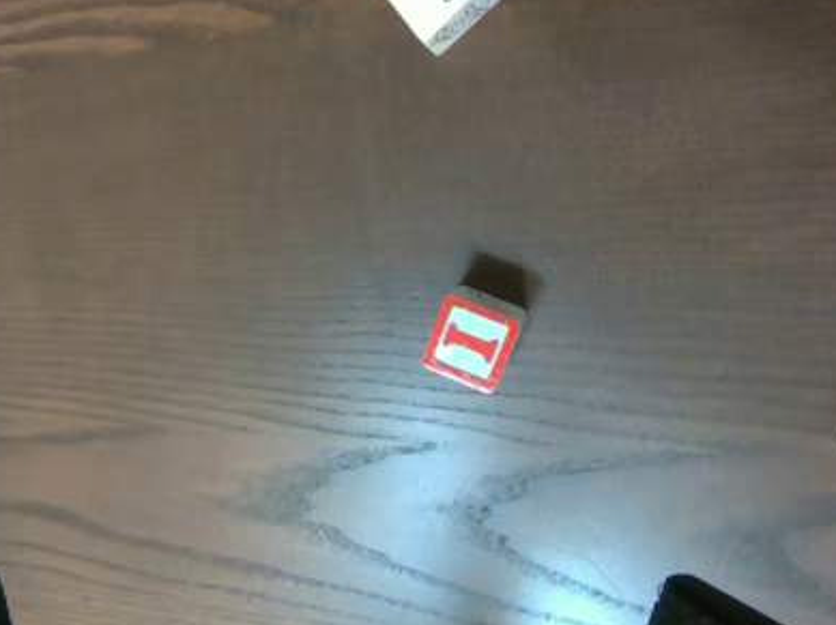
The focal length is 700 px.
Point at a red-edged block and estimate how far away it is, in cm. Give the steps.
Position in the image: (476, 333)
Endpoints: (436, 324), (510, 353)
Size in pixels = sqrt((510 - 436)^2 + (353 - 324)^2) = 79 px
Physical size: about 2.9 cm
Distance from the camera = focal length * physical size / size in pixels = 700 * 2.9 / 79 = 25.7 cm
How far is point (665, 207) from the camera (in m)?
0.255
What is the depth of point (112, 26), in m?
0.315
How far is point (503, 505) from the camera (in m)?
0.302
